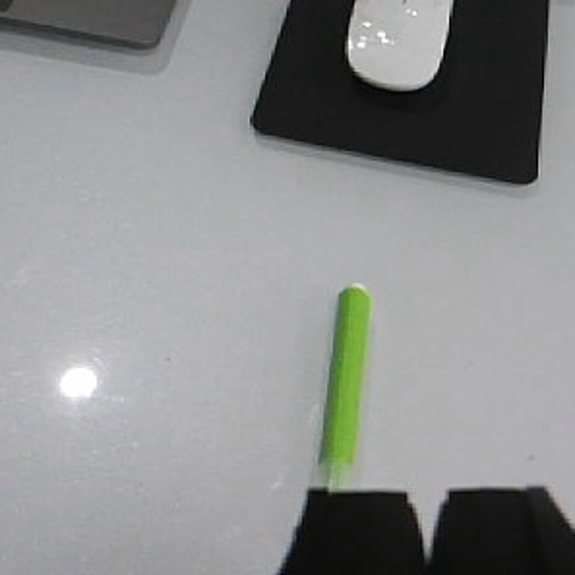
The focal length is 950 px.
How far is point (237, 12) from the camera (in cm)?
58.5
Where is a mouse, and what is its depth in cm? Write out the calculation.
Location: (403, 8)
Edge pixels: (349, 22), (446, 38)
Size in the image = √((446 − 349)² + (38 − 22)²) = 98 px
Actual size ≈ 5.8 cm
Distance = focal length × actual size ÷ size in the image = 950 × 5.8 ÷ 98 = 56.2 cm
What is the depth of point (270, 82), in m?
0.549
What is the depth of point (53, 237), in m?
0.465
